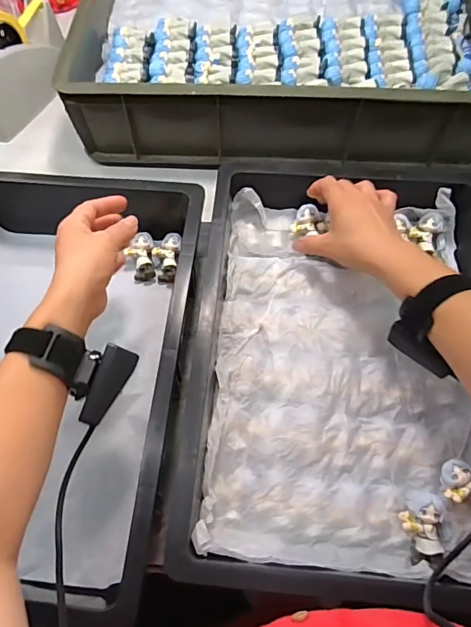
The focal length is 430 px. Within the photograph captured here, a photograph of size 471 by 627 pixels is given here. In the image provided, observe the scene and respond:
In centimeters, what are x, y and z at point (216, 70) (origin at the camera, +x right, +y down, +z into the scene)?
(-2.7, -32.7, 62.1)

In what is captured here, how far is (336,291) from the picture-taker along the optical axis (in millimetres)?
503

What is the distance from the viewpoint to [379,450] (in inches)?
16.23

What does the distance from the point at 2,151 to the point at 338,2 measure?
555mm

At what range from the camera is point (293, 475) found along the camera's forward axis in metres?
0.40

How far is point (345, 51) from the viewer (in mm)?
632

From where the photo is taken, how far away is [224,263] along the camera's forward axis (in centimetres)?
50.1

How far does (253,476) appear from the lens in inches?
15.60

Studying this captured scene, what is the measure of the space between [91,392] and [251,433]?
0.546 feet

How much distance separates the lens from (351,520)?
378 mm

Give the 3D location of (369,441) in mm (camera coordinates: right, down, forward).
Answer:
(131, 128, 419)

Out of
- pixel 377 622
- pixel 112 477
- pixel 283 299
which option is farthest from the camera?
pixel 283 299

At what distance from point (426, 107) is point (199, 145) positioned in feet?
0.94

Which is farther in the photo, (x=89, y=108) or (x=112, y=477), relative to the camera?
(x=89, y=108)

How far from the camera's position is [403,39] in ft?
2.10

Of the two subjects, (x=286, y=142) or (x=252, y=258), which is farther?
(x=286, y=142)

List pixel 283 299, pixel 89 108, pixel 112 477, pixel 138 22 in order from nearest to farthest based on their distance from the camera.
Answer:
pixel 112 477 < pixel 283 299 < pixel 89 108 < pixel 138 22

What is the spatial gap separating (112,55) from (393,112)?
15.22 inches

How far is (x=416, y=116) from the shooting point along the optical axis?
569 millimetres

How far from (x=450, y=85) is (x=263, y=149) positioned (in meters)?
0.25

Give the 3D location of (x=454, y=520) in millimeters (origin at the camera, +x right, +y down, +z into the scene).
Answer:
(192, 185, 372)

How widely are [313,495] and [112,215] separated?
12.81 inches

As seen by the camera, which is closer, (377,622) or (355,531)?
(377,622)
